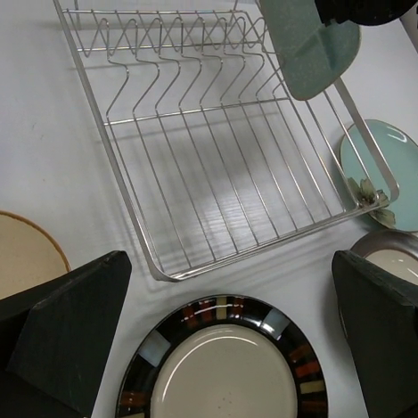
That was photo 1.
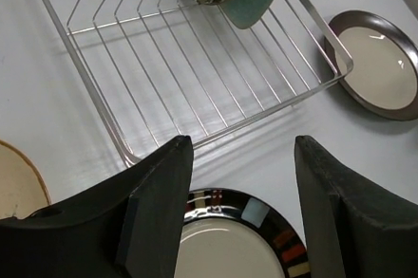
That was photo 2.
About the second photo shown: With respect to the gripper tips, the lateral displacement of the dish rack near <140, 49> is 14.9 centimetres left.
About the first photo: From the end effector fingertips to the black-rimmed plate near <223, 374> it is 26.6 centimetres.
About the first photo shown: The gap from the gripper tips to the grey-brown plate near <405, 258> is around 43.4 centimetres.
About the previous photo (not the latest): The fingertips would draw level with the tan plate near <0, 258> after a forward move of 9.9 centimetres.
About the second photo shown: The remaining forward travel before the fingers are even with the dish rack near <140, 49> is 28.7 centimetres.
